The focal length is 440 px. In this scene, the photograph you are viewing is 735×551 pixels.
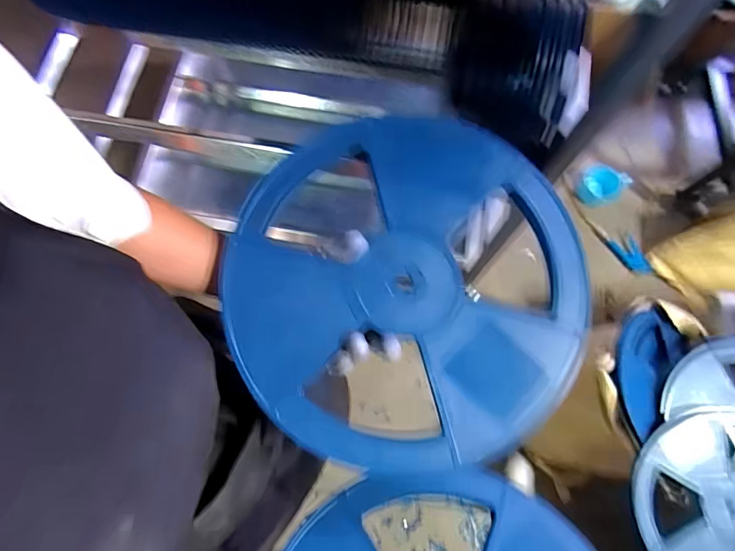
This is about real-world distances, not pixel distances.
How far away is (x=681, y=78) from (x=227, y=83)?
144.2cm

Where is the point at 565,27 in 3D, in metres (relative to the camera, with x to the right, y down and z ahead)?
(0.244, -0.305, 0.545)

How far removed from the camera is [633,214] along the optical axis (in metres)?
1.366

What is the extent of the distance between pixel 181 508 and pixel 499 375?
0.882ft

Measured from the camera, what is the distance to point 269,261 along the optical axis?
406 millimetres

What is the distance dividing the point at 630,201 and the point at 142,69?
154.4 cm

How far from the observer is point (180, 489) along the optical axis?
0.298 m

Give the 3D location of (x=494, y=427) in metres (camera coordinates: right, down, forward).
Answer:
(0.110, 0.132, 0.379)

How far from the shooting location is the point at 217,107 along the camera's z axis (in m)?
1.423

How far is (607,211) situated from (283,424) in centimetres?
134.9

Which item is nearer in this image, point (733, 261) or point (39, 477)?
point (39, 477)

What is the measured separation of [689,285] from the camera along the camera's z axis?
1.309m

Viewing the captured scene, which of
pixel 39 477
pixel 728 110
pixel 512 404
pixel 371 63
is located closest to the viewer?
pixel 39 477

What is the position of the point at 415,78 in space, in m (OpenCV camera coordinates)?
(0.096, -0.396, 0.890)

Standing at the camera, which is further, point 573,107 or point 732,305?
point 732,305

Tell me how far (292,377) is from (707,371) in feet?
2.707

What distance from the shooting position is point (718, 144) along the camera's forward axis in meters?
1.465

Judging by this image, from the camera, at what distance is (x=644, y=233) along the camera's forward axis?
1.378m

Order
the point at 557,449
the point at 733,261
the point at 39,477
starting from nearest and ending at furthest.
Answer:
1. the point at 39,477
2. the point at 557,449
3. the point at 733,261

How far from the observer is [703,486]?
76.5 cm

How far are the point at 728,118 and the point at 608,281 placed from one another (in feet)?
2.209

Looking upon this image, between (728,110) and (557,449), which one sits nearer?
(557,449)

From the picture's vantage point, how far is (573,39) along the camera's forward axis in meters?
0.552
